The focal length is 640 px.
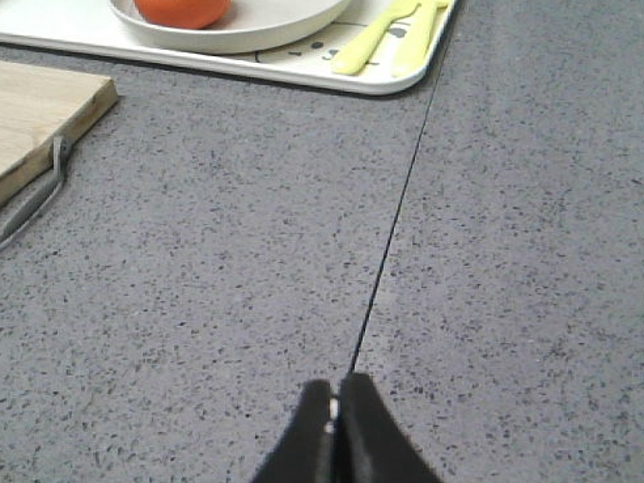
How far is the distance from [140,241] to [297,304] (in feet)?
0.318

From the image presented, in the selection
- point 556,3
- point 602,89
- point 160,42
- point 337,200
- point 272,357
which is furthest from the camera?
point 556,3

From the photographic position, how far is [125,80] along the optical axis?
0.470 meters

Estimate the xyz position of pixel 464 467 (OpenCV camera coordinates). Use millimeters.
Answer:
(54, 86, 244)

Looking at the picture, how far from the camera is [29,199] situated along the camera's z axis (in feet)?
1.158

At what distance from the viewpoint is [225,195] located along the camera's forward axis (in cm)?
36.8

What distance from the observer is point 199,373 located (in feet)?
0.920

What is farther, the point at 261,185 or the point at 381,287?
the point at 261,185

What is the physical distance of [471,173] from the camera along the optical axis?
375 mm

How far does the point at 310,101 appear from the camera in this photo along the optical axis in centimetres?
43.9

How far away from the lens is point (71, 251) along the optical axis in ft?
1.115

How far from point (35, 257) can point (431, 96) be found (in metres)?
0.267

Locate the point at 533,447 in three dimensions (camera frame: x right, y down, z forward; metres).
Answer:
(0.082, 0.080, 0.249)

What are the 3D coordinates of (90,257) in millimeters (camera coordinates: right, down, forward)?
(-119, 8, 336)

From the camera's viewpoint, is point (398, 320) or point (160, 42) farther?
point (160, 42)

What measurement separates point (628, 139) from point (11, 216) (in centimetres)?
36.2

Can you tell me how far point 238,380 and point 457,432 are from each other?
0.094m

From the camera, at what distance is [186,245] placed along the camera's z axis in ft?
1.115

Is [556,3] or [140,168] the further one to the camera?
[556,3]

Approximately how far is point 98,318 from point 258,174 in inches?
4.98

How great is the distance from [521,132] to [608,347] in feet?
0.548

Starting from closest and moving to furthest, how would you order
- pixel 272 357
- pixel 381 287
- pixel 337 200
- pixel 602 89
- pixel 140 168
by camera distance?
1. pixel 272 357
2. pixel 381 287
3. pixel 337 200
4. pixel 140 168
5. pixel 602 89

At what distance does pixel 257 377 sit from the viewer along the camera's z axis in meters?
0.278
